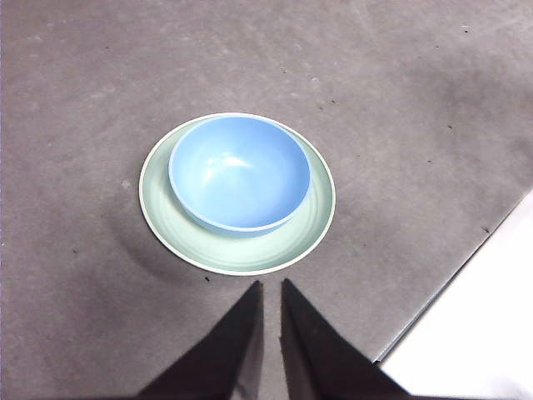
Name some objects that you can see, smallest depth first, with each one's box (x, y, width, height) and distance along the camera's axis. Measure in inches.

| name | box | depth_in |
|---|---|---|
| light green plate | [139, 112, 197, 164] | 14.7 |
| blue bowl | [168, 115, 143, 122] | 16.3 |

